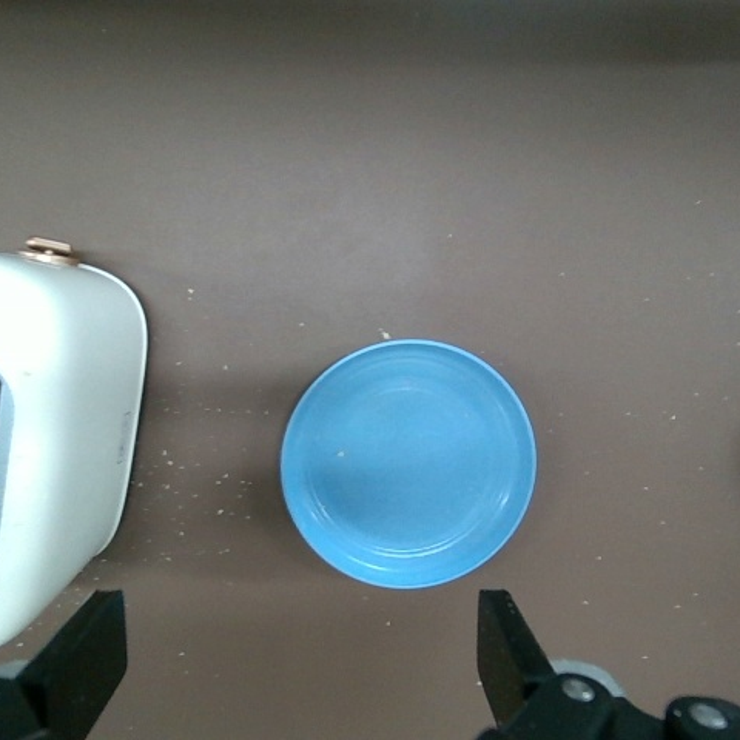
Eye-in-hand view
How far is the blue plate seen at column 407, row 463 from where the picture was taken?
Roughly 48.2 centimetres from the viewpoint.
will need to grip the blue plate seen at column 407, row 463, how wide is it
I'd put it at 19.7 centimetres.
